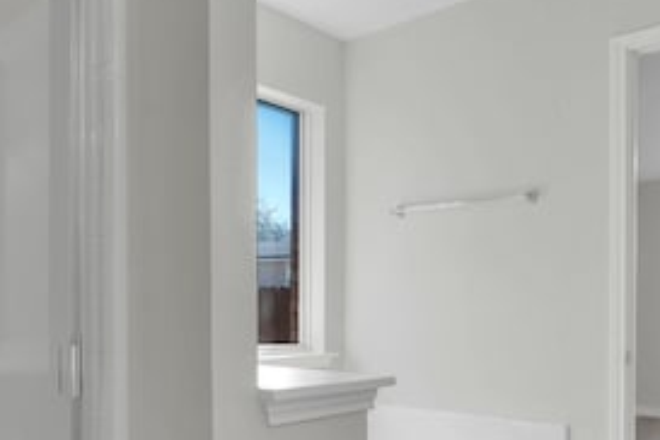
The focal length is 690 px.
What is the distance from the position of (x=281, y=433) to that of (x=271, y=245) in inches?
80.6

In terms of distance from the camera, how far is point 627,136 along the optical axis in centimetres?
279

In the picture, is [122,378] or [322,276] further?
[322,276]

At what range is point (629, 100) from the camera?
9.28 ft

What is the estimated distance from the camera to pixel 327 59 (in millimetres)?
3518

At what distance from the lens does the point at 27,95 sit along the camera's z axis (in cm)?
131

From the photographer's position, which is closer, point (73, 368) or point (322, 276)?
point (73, 368)

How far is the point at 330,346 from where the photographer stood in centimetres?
345

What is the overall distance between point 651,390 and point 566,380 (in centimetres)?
518

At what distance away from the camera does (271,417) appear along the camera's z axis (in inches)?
49.4

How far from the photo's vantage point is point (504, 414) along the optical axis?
9.68 ft

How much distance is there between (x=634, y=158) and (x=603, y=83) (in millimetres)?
304

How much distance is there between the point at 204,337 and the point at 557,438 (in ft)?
6.72

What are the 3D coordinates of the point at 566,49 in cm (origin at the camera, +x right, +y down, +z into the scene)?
(88, -64, 297)

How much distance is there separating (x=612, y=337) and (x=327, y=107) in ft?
5.37

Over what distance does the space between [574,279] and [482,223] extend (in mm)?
457

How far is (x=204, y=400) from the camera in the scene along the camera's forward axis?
3.80ft

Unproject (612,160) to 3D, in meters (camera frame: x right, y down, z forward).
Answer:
(1.00, -0.20, 2.78)

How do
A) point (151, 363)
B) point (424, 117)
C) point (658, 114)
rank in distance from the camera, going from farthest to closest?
point (658, 114) > point (424, 117) > point (151, 363)

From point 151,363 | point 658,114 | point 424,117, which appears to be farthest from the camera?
point 658,114

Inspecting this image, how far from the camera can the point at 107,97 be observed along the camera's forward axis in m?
1.32

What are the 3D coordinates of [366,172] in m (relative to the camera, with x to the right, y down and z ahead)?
(0.15, -0.21, 3.52)
